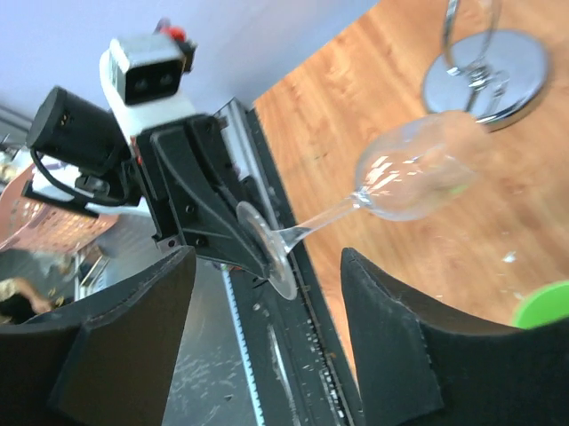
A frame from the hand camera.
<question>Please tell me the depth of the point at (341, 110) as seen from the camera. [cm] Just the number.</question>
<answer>57.9</answer>
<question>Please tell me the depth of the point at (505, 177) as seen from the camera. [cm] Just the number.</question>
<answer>40.9</answer>
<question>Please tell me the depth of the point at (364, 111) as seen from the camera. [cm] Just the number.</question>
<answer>55.3</answer>
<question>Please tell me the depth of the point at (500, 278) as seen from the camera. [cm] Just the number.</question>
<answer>38.2</answer>
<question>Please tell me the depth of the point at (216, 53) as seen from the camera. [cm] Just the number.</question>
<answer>65.3</answer>
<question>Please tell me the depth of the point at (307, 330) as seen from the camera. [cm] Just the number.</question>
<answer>48.9</answer>
